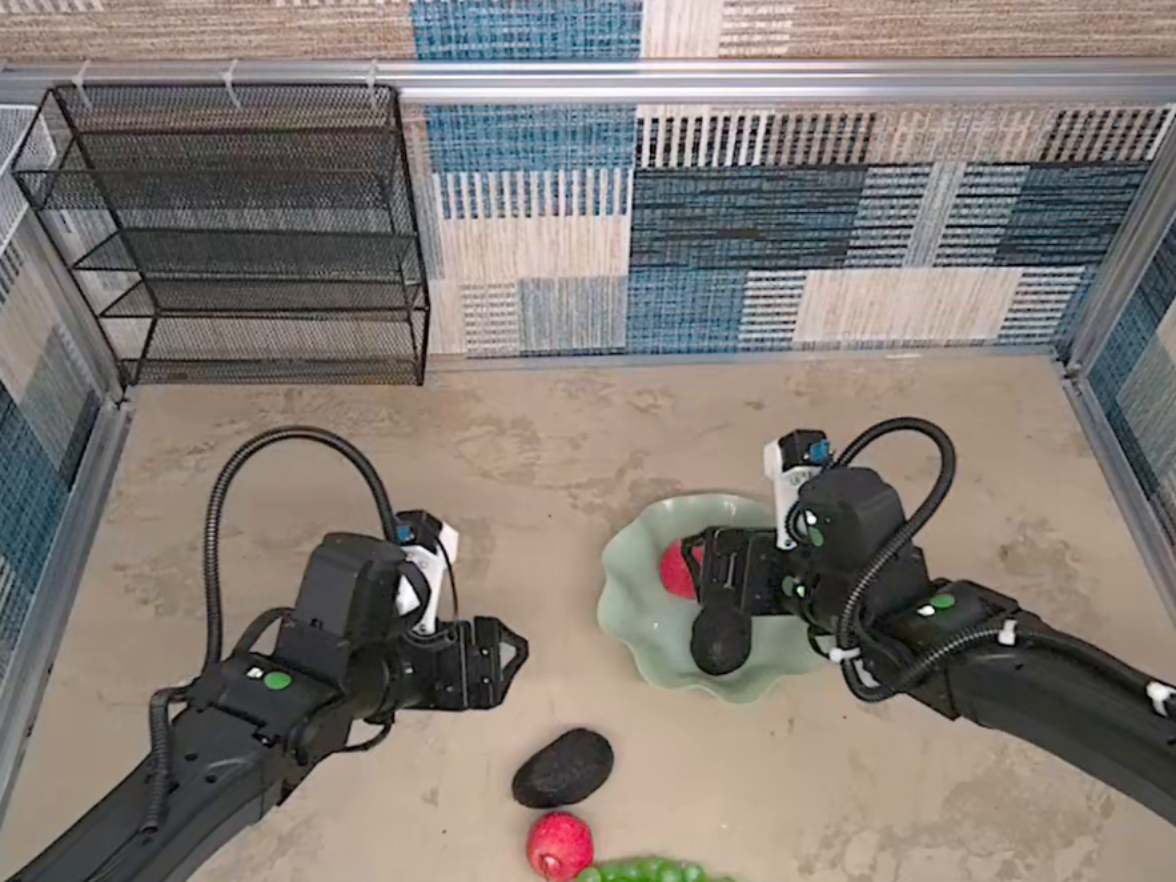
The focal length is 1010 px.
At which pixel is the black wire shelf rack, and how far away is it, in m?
(215, 235), 1.122 m
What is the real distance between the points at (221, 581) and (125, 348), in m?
0.666
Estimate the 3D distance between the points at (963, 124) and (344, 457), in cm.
74.0
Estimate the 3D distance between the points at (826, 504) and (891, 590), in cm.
7.3
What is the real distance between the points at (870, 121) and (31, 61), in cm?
82.2
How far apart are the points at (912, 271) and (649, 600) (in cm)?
52.1
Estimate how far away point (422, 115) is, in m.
1.017
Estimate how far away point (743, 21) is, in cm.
94.6
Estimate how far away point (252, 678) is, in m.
0.600
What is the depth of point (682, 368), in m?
1.256
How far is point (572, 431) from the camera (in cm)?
116.8
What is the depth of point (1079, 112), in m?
1.034
